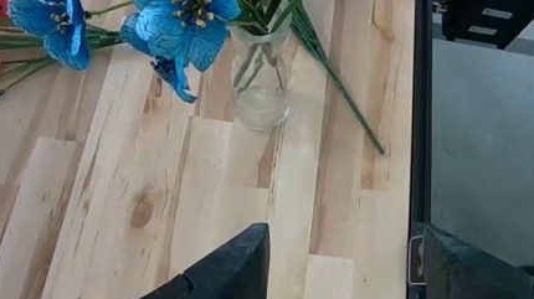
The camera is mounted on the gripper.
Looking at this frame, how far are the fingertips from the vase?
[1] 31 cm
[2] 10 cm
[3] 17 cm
[1] 31 cm
